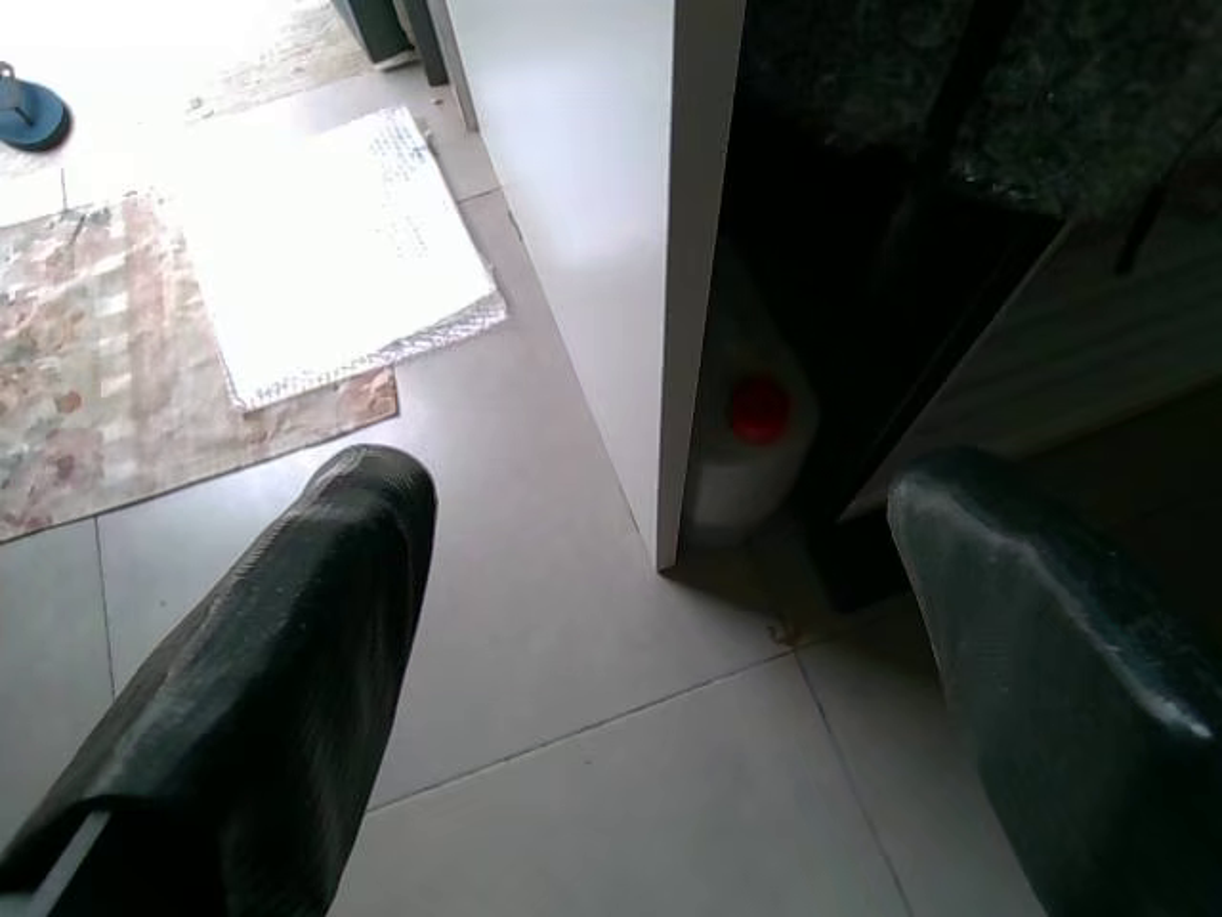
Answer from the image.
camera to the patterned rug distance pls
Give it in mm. around 823 mm
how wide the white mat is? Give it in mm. around 298 mm
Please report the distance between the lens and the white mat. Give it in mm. around 858 mm
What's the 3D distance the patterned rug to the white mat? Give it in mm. around 253 mm
